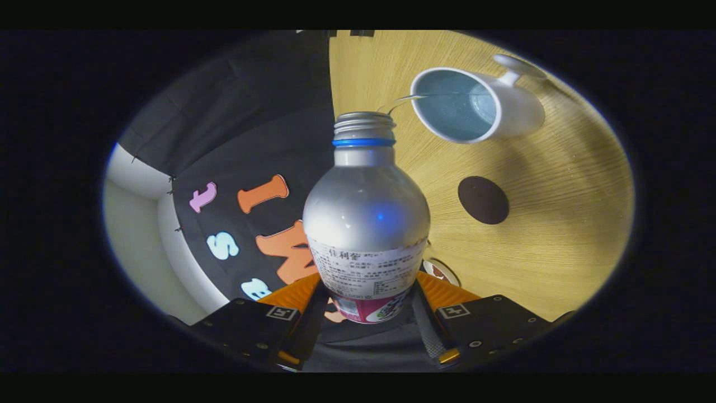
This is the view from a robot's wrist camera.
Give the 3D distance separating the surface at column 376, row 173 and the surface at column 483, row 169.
Around 16.6 centimeters.
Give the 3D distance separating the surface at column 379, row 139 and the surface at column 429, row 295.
Around 10.1 centimeters.
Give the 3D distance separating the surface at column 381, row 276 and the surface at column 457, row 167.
Around 20.0 centimeters.
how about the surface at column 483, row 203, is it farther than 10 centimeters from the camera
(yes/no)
yes
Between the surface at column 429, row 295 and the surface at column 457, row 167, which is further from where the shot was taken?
The surface at column 457, row 167 is further.
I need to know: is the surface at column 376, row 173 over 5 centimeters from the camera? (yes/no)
yes
